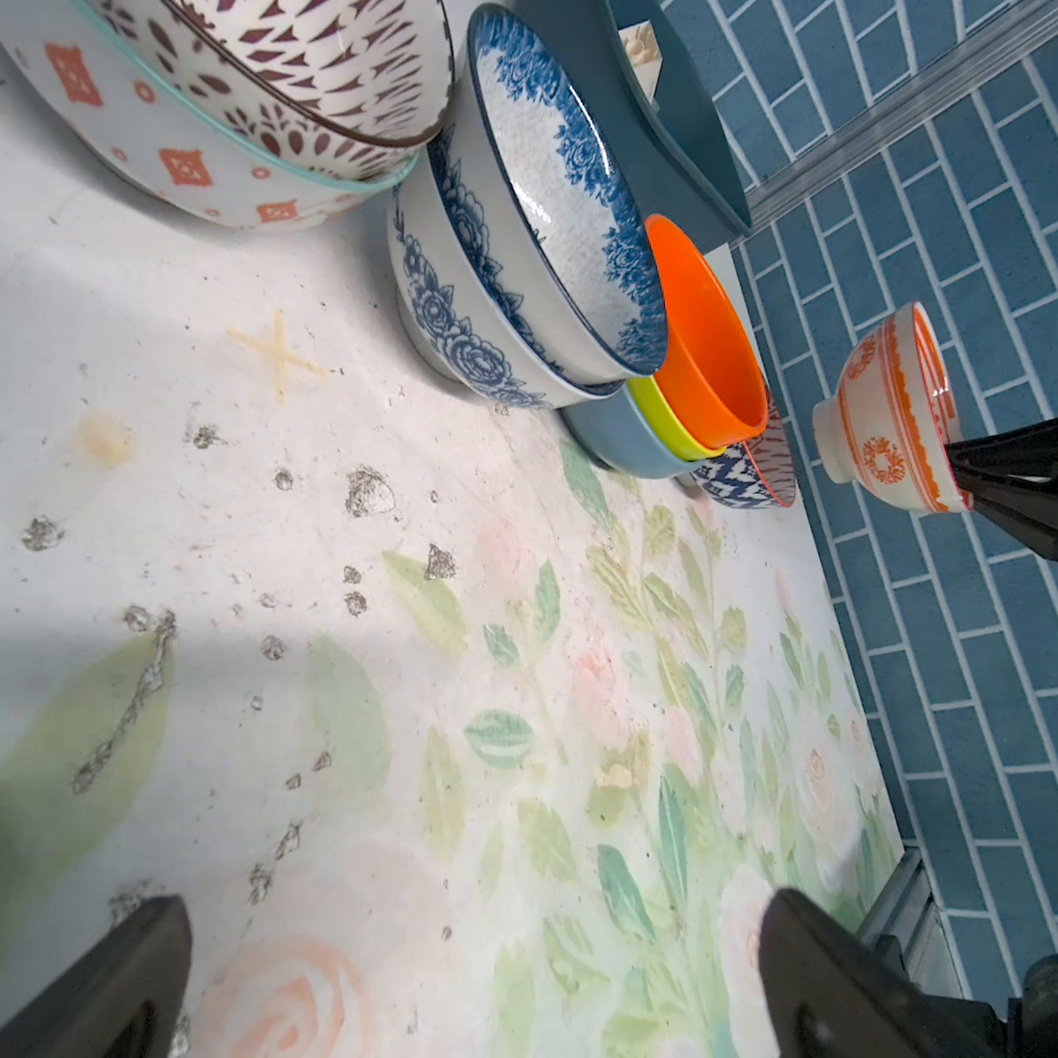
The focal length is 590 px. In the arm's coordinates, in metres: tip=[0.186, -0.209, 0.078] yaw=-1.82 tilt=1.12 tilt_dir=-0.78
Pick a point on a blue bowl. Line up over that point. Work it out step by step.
Blue bowl: pixel (610, 428)
Going straight down, the gripper lands at: (251, 886)
Gap right in the image: about 0.142 m
Gap up in the image: about 0.183 m
Image right, in the arm's axes = (cos(yaw), sin(yaw)) = (cos(-1.82), sin(-1.82)) = (-0.247, -0.969)
Image up, in the arm's axes = (-sin(yaw), cos(yaw)) = (0.969, -0.247)
Move = gap right * image right + gap up * image up = 0.142 * (-0.247, -0.969) + 0.183 * (0.969, -0.247) = (0.142, -0.183) m
New position = tip + move = (0.186, -0.209) + (0.142, -0.183) = (0.328, -0.392) m
Distance to move = sqrt(0.142^2 + (-0.183)^2) = 0.232 m
Lined up already (within 0.02 m)? 0.232 >= 0.02, so no
